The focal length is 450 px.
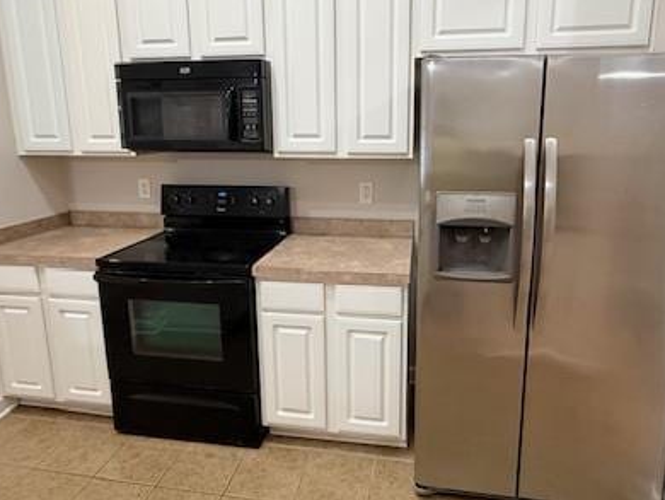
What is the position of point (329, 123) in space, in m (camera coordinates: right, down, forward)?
(-0.01, -0.63, 2.12)

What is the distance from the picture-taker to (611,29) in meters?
1.74

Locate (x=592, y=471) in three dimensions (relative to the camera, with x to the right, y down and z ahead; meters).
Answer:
(1.01, 0.84, 1.78)

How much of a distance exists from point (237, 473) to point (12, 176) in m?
1.96

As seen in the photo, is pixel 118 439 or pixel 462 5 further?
pixel 118 439

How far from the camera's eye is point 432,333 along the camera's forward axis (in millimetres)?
1774

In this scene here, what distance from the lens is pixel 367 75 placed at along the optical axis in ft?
6.58

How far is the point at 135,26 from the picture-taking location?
2157mm

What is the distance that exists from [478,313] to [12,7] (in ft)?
8.89

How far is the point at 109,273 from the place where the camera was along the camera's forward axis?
85.6 inches

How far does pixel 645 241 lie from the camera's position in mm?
1498

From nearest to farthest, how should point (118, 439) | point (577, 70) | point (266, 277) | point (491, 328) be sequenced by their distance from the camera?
point (577, 70) → point (491, 328) → point (266, 277) → point (118, 439)

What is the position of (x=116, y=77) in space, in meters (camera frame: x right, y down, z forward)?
(-1.08, -0.88, 2.21)

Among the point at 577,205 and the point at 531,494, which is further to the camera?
the point at 531,494

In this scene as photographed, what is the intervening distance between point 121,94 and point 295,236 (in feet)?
3.75

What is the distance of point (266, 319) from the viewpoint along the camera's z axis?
210cm

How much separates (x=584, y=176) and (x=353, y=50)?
1142 mm

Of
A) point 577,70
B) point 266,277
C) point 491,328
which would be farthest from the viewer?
point 266,277

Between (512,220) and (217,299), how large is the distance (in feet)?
4.29

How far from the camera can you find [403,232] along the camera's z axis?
2.48 meters

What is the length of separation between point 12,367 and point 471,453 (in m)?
2.34

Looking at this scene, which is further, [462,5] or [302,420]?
[302,420]

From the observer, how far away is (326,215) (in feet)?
8.37
